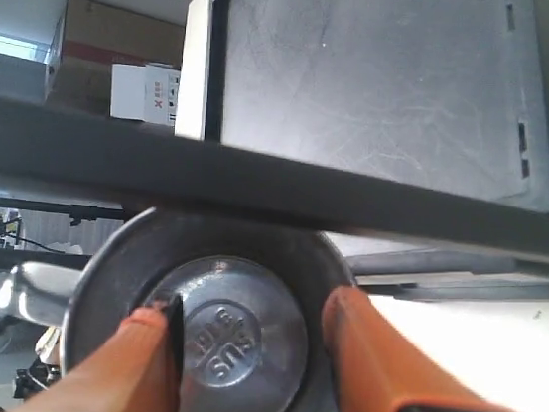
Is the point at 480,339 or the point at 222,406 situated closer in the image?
the point at 222,406

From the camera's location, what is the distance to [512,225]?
0.390 ft

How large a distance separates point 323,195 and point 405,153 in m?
0.11

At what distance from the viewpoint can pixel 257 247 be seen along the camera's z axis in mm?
120

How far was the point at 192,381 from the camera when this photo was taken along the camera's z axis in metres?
0.11

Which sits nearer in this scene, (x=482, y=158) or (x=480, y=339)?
(x=482, y=158)

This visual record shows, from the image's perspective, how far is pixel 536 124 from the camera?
0.470 feet

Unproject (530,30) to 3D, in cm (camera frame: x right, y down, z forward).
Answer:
(7.5, -5.1, 14.5)

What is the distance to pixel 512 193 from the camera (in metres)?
0.15

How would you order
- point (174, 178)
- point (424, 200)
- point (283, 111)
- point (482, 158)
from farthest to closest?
point (283, 111) > point (482, 158) > point (424, 200) > point (174, 178)

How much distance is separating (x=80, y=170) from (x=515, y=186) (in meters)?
0.13

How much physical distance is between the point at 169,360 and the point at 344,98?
16.4cm

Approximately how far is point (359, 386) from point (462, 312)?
29.5cm

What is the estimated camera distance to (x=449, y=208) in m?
0.11

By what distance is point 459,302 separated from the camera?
1.192 feet

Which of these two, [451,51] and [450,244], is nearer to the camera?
[450,244]

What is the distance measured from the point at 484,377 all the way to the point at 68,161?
13.36 inches

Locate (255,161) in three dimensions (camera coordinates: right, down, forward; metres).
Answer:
(-0.003, -0.008, 0.087)

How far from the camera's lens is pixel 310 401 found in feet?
0.39

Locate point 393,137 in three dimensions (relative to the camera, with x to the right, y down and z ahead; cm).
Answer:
(4.8, -2.8, 19.9)

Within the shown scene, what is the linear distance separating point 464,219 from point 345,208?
32 millimetres

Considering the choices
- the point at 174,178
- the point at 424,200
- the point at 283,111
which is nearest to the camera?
the point at 174,178

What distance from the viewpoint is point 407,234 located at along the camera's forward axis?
10.2 cm
